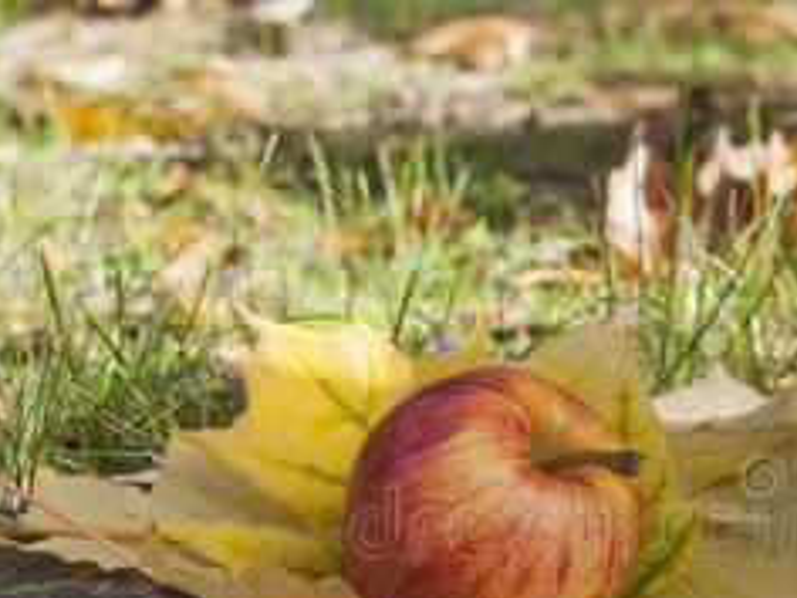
1. Find the distance between the red apple at (491, 505) and the camera. (Unit: inches) Just the number.
25.6
2. Range to point (28, 549)? (Unit: inches) Just the number.
27.8
3. Give the depth of point (72, 491) relative to the camera. (Unit: inches) Just the number.
27.7
4. Distance of the red apple at (491, 505) relative to point (454, 424)? (Unit: inches) Just the number.
0.8
5. What distance separates point (72, 491) from point (28, 549)? (Unit: inches) Just the number.
0.7
6. is point (454, 424) further away than 35 inches from cam
Nope
7. distance camera point (204, 386)
(Unit: inches) Just the number.
33.2
